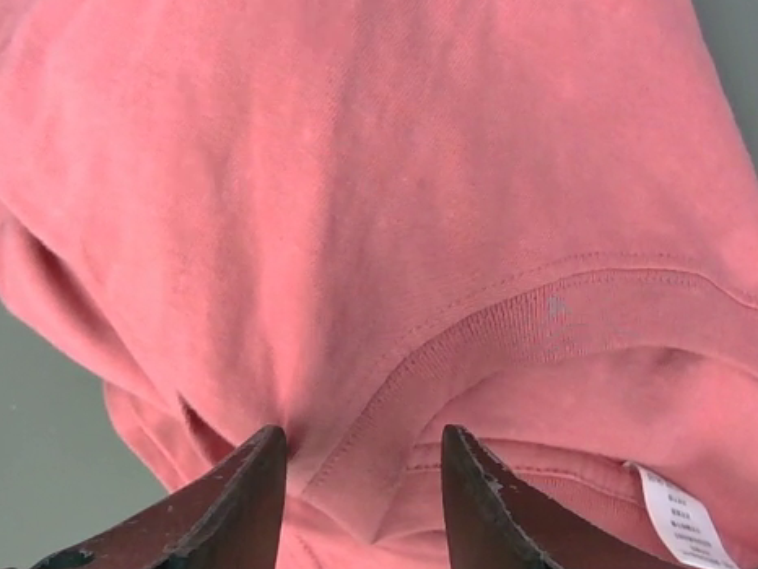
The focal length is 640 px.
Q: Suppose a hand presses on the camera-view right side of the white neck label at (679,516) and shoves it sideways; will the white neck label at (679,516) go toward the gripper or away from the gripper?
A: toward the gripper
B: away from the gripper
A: A
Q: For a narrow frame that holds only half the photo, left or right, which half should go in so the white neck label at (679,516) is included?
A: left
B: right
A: B
